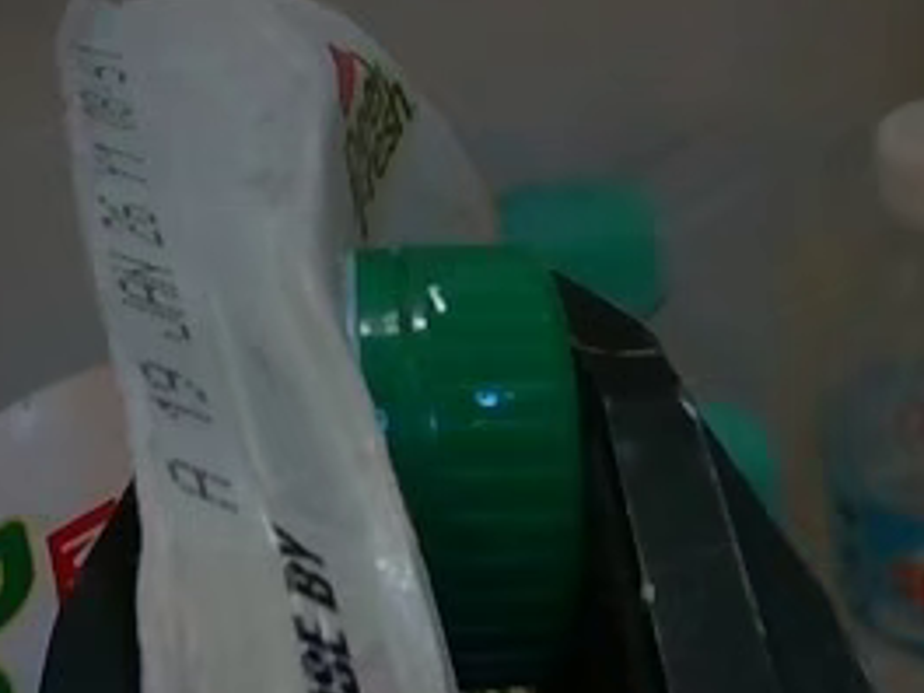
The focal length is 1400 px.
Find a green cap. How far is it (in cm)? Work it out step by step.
Position in the image: (463, 453)
Endpoints: (450, 246), (518, 685)
Size in the image = √((518 − 450)² + (685 − 246)²) = 444 px
Real size ≈ 2.6 cm
Depth = focal length × real size / size in the image = 1400 × 2.6 / 444 = 8.2 cm
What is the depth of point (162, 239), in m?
0.08
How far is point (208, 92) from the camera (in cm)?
9.3
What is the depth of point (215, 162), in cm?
8.6
